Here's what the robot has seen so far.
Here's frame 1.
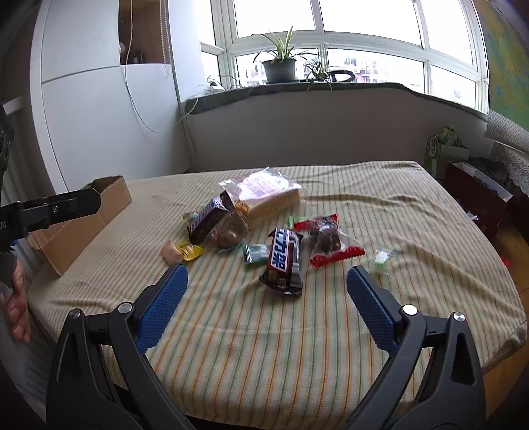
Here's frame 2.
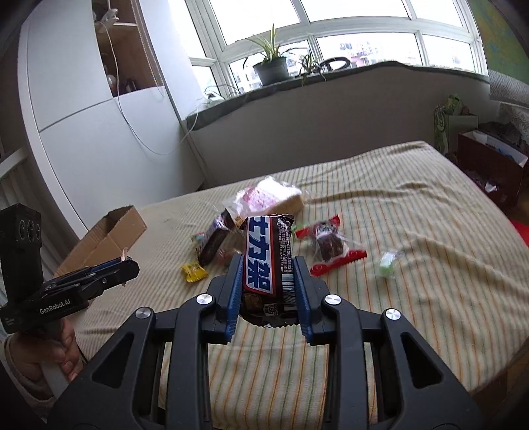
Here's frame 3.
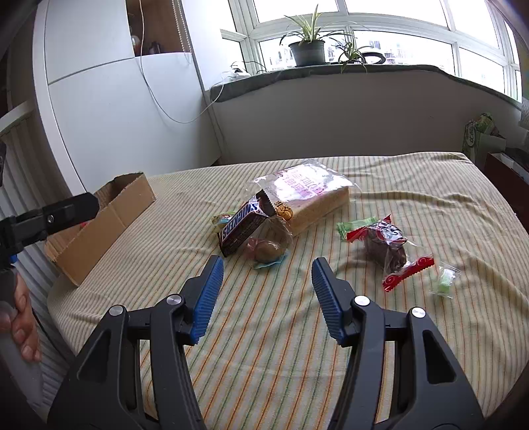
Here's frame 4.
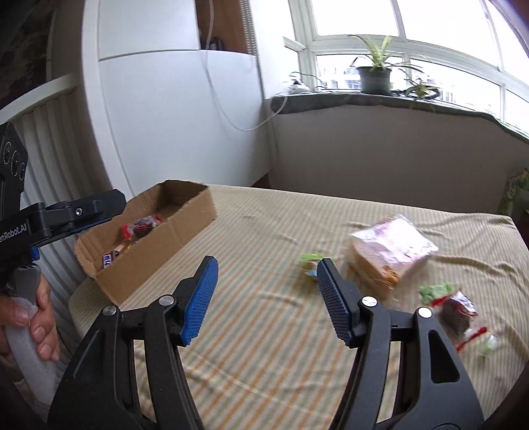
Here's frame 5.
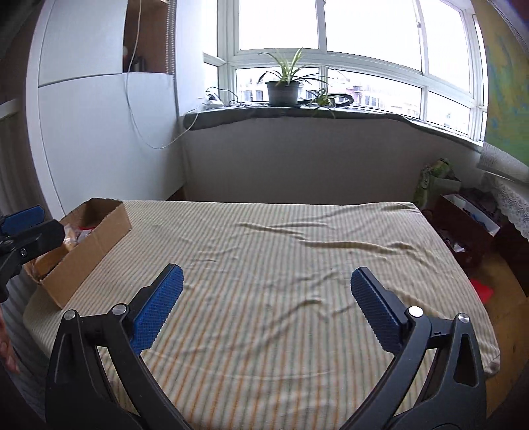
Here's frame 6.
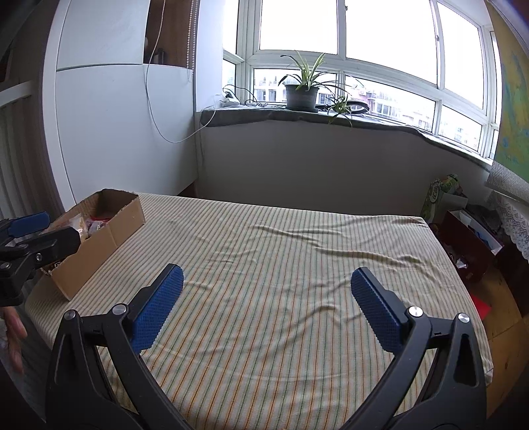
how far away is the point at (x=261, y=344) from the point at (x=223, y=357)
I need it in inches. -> roughly 1.8 in
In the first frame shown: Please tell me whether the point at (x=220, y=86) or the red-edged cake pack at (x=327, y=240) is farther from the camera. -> the point at (x=220, y=86)
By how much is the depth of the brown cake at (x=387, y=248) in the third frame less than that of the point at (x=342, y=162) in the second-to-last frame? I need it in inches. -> 24.5 in
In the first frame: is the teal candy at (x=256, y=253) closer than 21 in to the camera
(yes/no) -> yes
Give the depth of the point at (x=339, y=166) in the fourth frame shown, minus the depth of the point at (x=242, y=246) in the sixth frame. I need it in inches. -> 15.9 in
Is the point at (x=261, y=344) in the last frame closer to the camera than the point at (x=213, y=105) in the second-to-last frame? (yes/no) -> yes
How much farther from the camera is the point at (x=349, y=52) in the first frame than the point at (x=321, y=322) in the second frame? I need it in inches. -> 39.7 in
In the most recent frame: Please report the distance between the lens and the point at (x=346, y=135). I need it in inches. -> roughly 27.8 in
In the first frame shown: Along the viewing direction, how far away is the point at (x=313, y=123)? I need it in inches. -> roughly 28.6 in
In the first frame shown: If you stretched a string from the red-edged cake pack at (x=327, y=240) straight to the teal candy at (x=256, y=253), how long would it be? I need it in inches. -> roughly 3.0 in
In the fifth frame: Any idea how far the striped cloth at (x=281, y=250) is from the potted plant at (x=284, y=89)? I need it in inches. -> roughly 27.5 in
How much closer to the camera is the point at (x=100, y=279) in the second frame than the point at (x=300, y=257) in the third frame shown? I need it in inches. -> 2.8 in
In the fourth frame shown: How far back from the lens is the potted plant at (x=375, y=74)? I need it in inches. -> roughly 21.7 in
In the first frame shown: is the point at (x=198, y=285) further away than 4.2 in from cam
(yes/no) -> yes
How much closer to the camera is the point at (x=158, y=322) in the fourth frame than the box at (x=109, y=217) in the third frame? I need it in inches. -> 8.5 in
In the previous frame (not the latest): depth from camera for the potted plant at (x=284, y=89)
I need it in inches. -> roughly 28.9 in
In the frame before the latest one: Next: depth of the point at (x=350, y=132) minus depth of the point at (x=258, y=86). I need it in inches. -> roughly -25.2 in
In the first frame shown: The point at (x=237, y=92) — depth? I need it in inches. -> roughly 28.2 in
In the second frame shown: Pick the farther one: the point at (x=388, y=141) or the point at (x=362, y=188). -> the point at (x=388, y=141)
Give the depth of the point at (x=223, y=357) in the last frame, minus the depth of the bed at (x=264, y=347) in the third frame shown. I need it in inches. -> 1.8 in
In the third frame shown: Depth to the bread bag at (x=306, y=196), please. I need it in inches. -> roughly 8.5 in
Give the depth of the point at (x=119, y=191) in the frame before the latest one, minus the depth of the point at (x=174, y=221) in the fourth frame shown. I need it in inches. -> 8.7 in
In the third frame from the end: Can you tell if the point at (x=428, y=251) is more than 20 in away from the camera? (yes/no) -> no
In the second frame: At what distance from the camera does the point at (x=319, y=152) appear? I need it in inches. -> roughly 30.4 in
